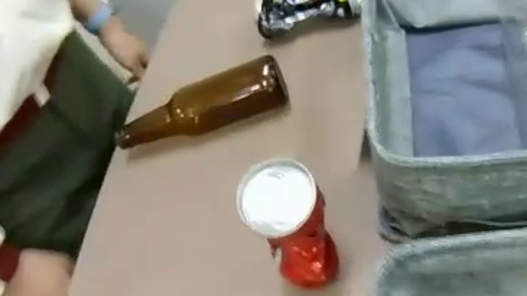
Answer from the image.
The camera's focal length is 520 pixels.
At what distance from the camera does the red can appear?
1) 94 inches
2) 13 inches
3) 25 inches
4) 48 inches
2)
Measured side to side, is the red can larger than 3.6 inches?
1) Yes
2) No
2)
